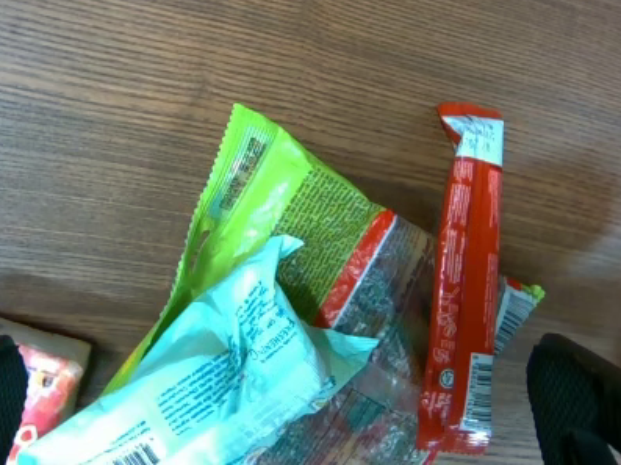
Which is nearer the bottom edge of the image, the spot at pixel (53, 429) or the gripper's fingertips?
the spot at pixel (53, 429)
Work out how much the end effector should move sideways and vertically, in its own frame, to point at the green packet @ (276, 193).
left 0.001 m and down 0.024 m
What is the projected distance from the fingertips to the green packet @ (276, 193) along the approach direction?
approximately 0.117 m
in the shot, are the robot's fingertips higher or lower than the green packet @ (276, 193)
lower
